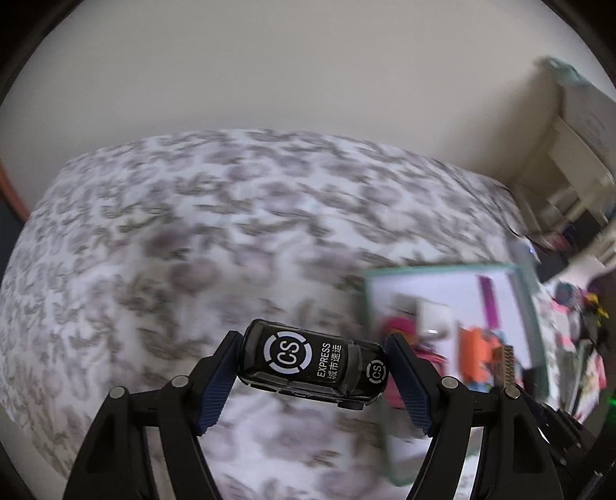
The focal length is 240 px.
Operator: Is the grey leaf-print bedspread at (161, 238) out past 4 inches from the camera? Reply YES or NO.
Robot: YES.
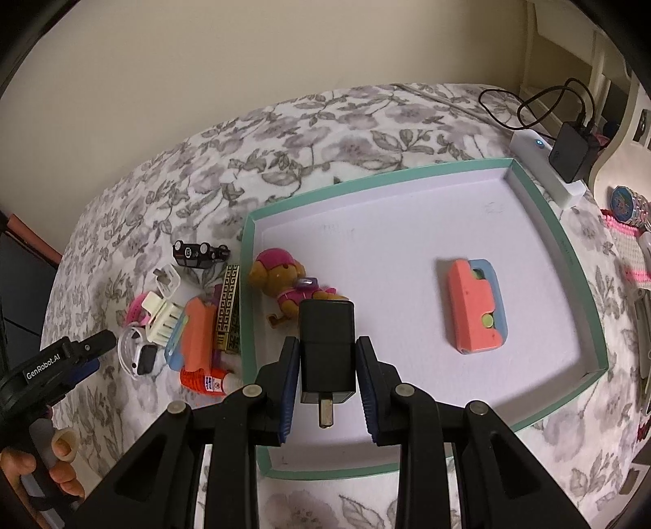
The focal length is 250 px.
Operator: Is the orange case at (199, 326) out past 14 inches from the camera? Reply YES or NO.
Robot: NO.
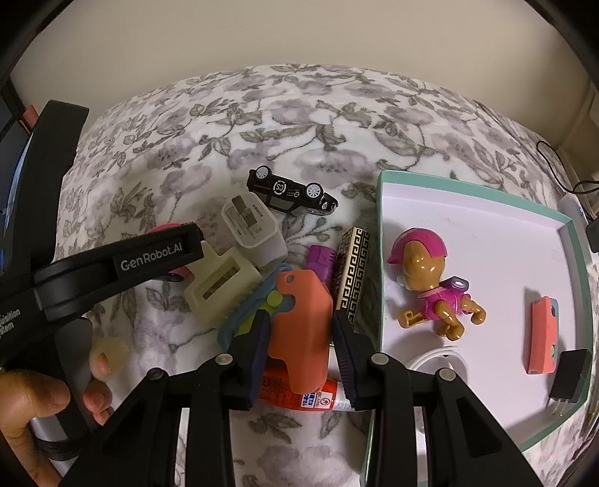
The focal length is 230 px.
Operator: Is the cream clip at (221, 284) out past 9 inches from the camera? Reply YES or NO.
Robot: NO.
